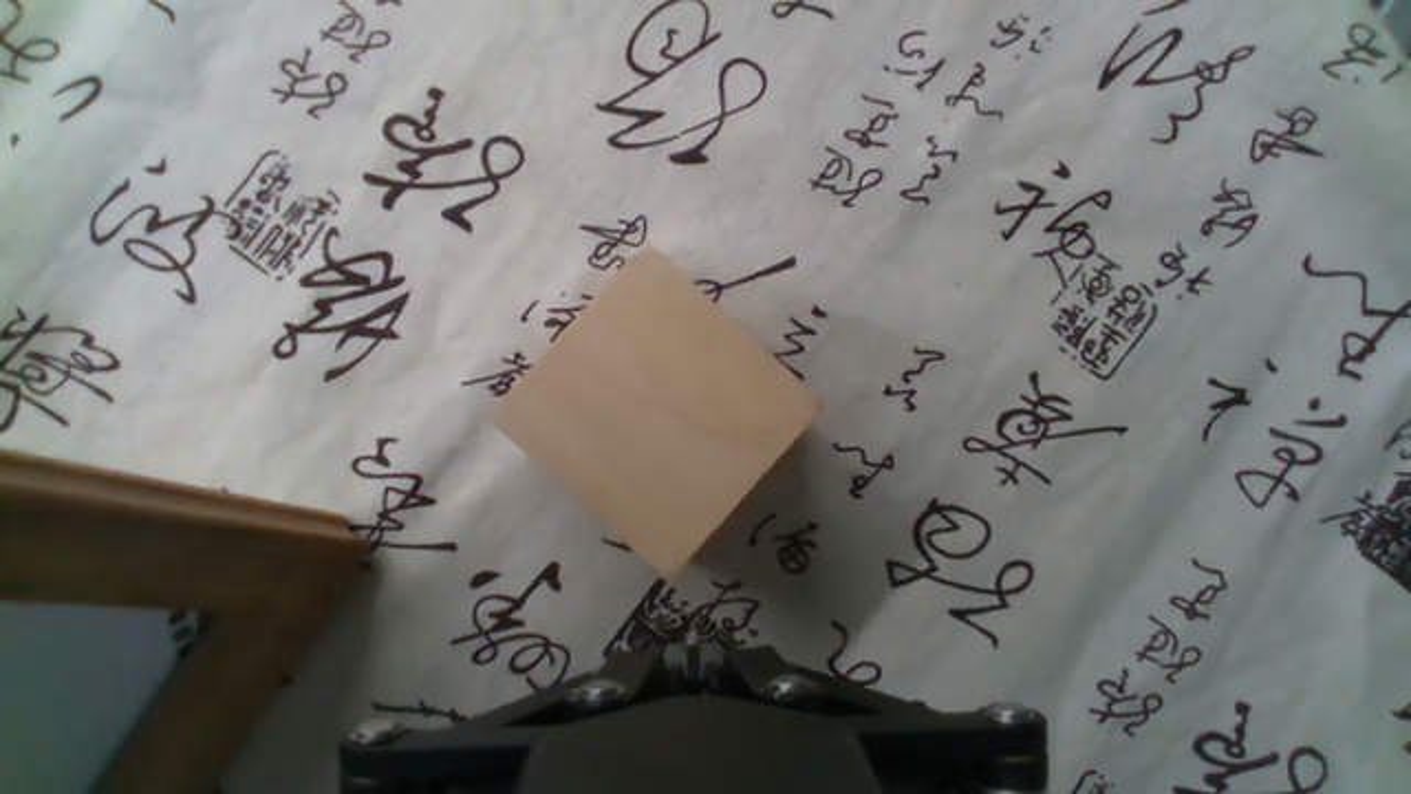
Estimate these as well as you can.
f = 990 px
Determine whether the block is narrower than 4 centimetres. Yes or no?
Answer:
no
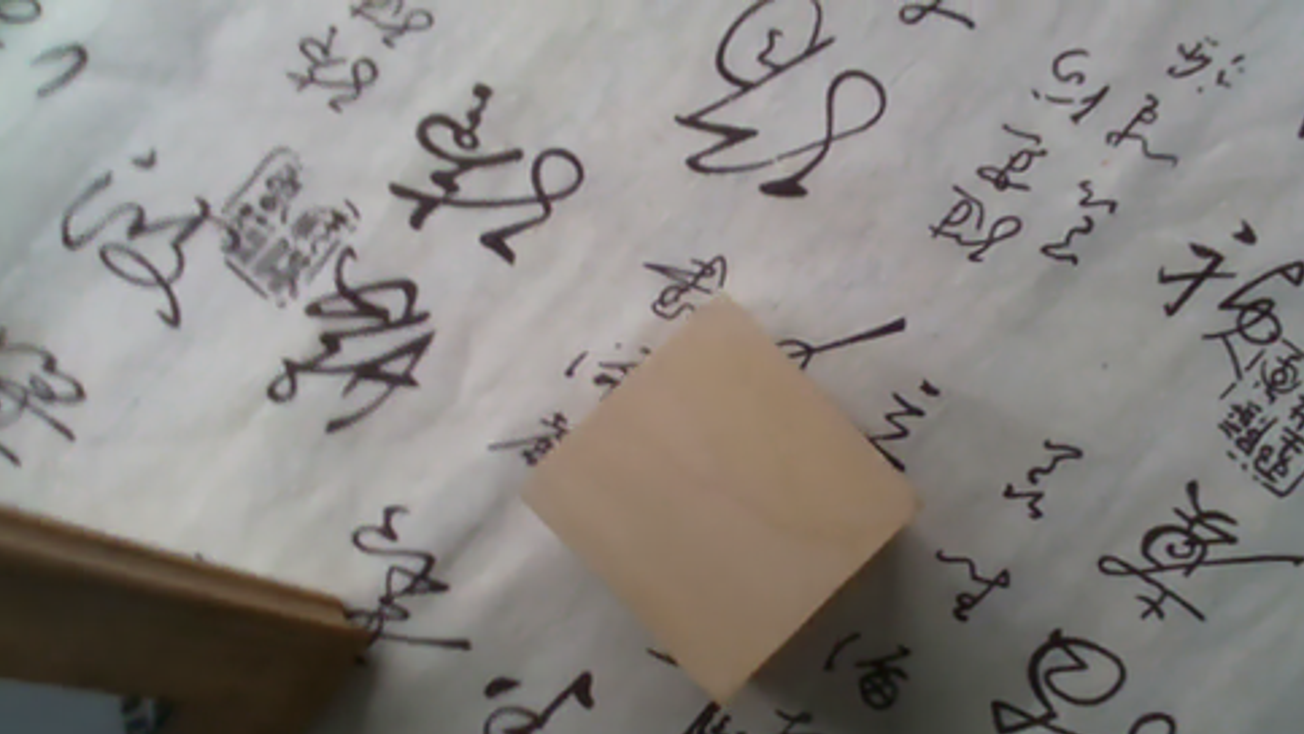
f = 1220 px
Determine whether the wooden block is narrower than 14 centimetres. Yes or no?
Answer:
yes
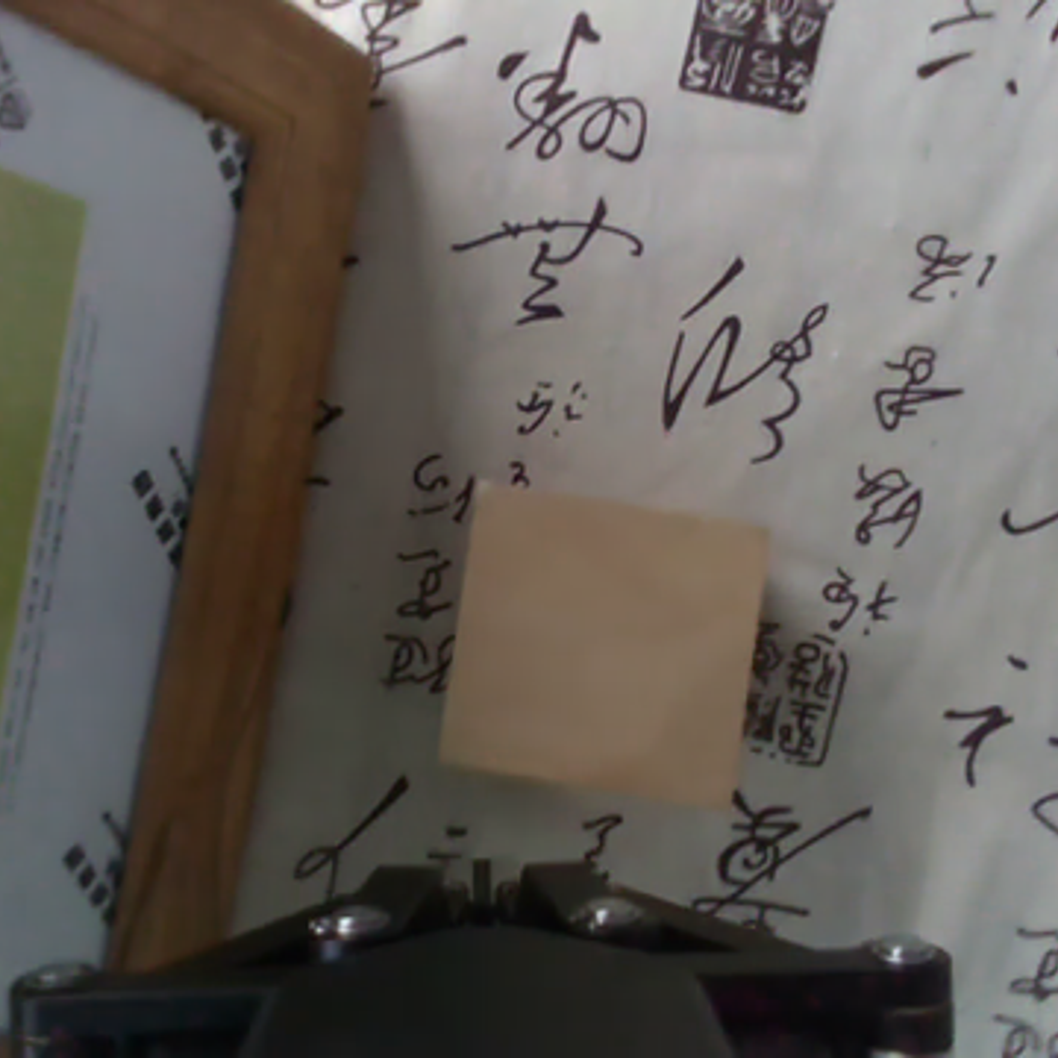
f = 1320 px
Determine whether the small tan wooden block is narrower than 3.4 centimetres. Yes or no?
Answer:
no
